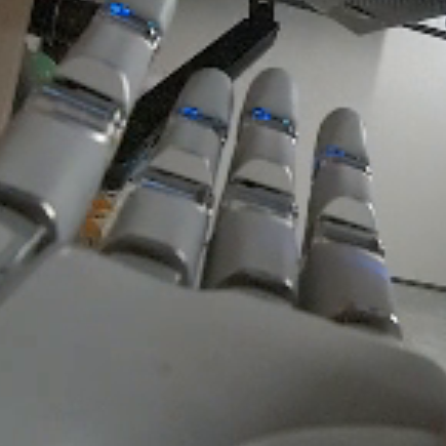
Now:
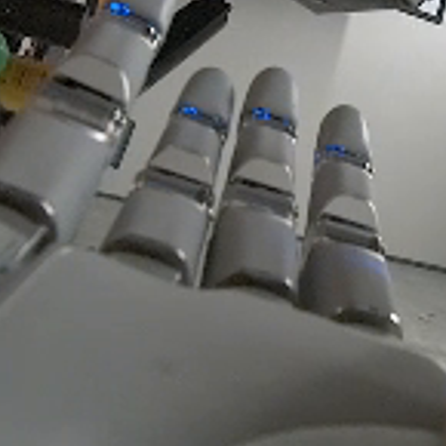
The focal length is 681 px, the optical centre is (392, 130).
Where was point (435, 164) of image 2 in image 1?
out of view
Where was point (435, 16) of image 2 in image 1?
out of view
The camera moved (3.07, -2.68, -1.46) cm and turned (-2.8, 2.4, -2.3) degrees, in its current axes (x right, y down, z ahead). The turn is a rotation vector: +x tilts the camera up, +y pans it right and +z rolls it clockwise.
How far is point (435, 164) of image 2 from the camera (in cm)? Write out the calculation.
Match in image 1: out of view, so can't triangulate
Depth ≈ 241.0 cm
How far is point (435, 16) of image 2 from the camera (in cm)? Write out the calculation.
Match in image 1: out of view, so can't triangulate
Depth ≈ 211.7 cm
